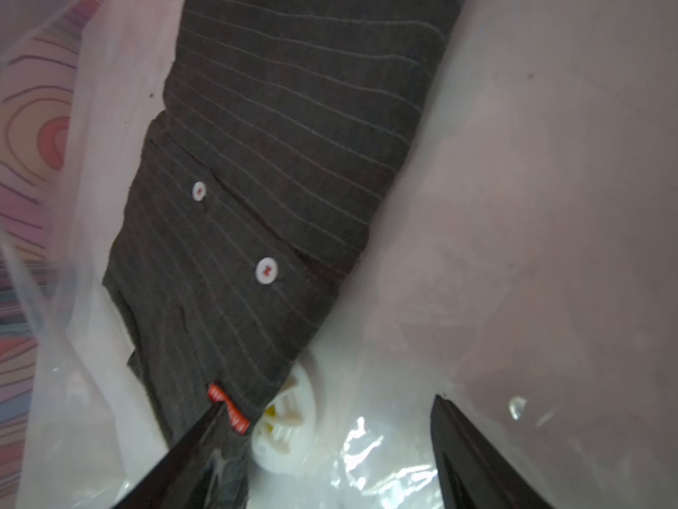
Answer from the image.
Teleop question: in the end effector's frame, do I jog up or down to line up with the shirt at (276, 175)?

Up.

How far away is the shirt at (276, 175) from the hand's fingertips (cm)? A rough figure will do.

11 cm.

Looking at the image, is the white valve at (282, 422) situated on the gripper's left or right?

Left.

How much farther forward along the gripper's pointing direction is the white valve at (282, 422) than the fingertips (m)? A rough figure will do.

0.03 m.

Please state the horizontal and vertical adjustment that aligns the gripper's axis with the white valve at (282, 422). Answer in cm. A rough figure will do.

Left: 3 cm, down: 5 cm.

